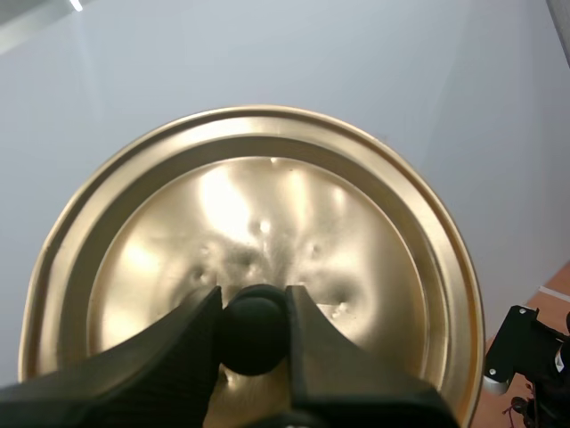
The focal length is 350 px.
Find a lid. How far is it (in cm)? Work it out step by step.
Pixel: (236, 198)
Endpoints: (50, 232), (474, 276)
Apparent span = √((474 - 50)² + (276 - 232)²) = 426 px
Actual span ≈ 15.9 cm
Depth = focal length × actual span / apparent span = 350 × 15.9 / 426 = 13.1 cm
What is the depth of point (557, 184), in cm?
64.3
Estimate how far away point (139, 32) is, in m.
0.39
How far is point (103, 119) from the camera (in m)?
0.39
